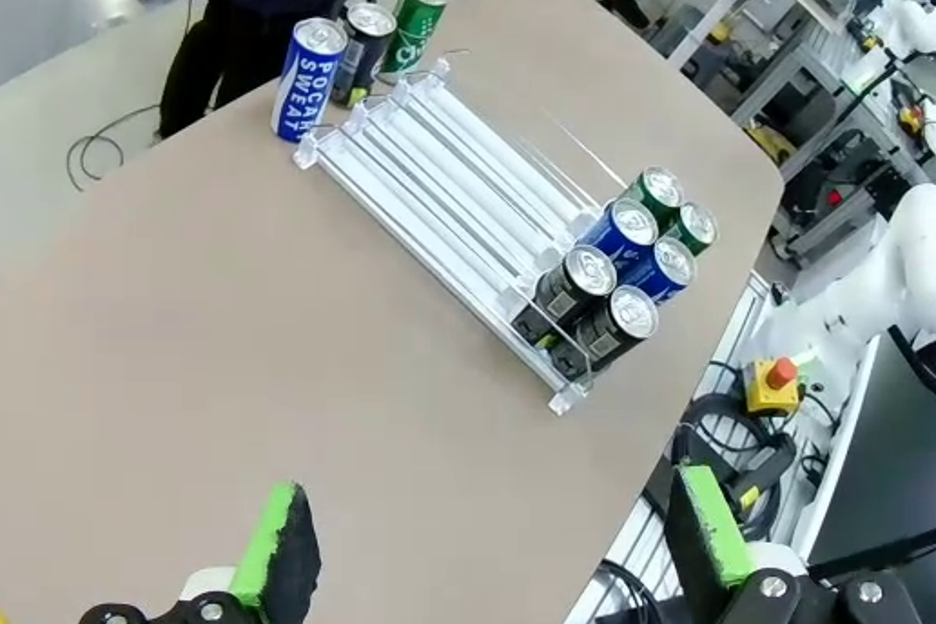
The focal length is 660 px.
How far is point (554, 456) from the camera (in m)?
0.618
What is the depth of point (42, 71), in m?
1.611
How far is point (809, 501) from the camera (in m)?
0.904
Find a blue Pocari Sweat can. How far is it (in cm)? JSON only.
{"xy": [626, 233], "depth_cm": 59.1}
